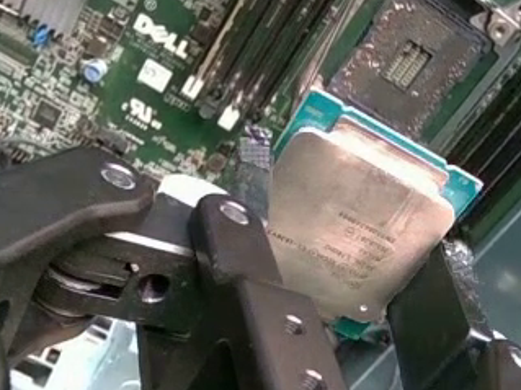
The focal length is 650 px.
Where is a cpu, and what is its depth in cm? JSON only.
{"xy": [365, 211], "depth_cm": 14.2}
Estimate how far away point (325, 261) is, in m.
0.150
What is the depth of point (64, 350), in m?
0.337
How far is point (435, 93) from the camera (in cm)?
30.1
